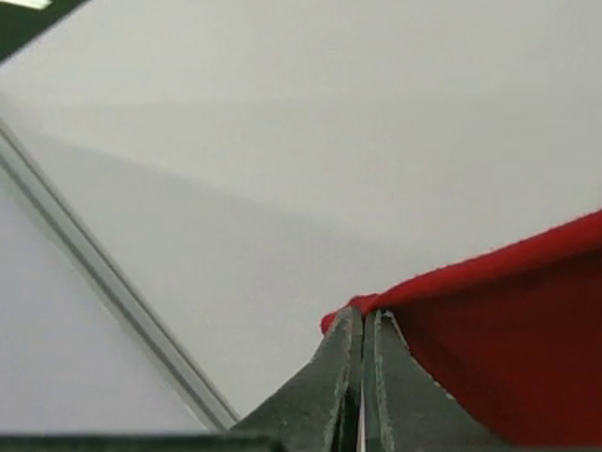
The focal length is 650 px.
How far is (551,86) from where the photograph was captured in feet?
2.288

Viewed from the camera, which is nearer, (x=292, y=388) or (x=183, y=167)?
(x=292, y=388)

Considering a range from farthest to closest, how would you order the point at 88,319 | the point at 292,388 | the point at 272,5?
1. the point at 88,319
2. the point at 272,5
3. the point at 292,388

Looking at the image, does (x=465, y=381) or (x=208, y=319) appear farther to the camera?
(x=208, y=319)

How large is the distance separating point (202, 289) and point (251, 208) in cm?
11.6

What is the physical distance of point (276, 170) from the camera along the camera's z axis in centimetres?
74.1

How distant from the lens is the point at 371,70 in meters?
0.708

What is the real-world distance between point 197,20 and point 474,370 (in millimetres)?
620

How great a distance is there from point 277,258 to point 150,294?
15.8cm

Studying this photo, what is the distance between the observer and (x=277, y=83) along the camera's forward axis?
0.718 metres

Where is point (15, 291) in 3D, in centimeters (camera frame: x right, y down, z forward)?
(-28.9, 6.7, 69.0)

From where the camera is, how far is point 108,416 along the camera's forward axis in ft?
2.230

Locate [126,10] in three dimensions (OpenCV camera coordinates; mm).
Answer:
(-184, -229, 714)

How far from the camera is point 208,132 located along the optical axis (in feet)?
2.415

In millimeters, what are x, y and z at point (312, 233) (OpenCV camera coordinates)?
(15, 9, 756)

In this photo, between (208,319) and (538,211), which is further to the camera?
(208,319)

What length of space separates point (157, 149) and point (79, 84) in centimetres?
10.6

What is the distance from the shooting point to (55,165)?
0.756 meters

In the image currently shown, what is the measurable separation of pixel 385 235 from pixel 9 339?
40.3 centimetres

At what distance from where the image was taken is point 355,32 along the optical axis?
699mm

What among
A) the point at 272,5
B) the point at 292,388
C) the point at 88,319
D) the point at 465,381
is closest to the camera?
the point at 292,388

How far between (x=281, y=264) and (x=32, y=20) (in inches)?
120.34

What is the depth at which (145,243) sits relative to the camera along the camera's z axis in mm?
772
